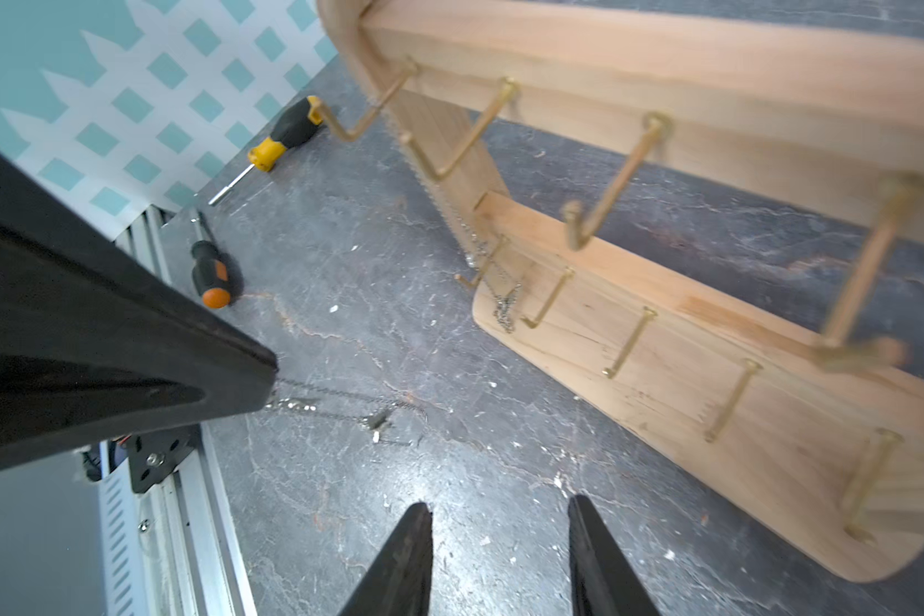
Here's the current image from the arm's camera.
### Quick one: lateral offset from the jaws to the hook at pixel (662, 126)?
Just about 0.033 meters to the right.

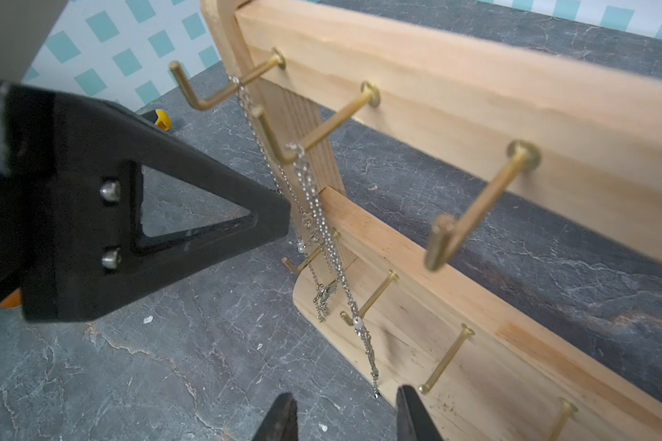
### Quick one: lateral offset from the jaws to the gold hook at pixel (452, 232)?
Just about 0.018 meters to the right.

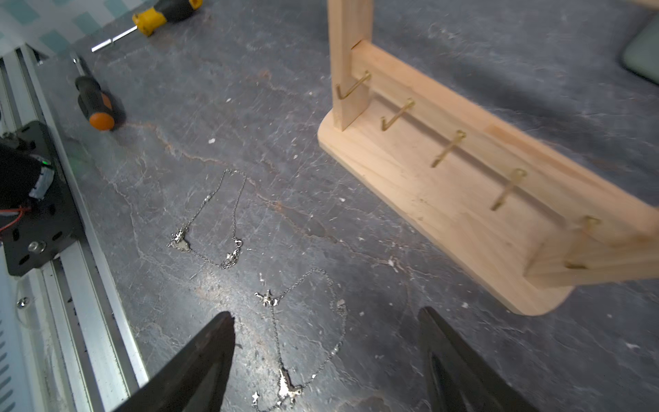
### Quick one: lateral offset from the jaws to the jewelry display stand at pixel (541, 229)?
Just about 0.187 meters to the right.

